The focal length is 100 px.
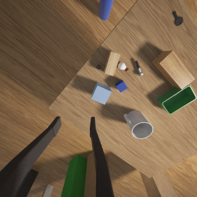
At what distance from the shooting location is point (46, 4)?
34.90 inches

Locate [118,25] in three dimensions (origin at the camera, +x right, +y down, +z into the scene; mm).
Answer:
(66, -247, 342)

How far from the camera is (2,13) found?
0.906 metres

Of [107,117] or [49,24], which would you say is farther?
[49,24]

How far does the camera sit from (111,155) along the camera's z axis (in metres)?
1.674

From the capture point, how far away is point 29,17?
0.921 metres

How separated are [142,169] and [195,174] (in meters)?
2.155

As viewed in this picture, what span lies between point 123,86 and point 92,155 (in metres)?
1.529

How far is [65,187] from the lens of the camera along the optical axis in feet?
4.367

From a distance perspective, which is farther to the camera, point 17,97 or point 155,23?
point 17,97

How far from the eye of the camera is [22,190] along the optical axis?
1.535m

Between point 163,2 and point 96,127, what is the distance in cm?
53.5

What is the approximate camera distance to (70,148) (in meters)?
1.604

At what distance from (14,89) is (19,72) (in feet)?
0.769

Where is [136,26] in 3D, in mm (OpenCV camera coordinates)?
(130, -243, 344)

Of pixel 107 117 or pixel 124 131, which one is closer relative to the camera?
pixel 107 117

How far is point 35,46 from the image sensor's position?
3.340 ft

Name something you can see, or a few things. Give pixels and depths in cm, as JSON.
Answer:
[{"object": "nut", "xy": [99, 67], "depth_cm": 38.8}, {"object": "block", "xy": [101, 93], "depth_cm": 37.7}, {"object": "bolt", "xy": [138, 68], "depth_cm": 38.6}, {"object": "mug", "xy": [141, 128], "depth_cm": 47.3}, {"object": "bulb", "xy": [122, 67], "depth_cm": 37.2}]
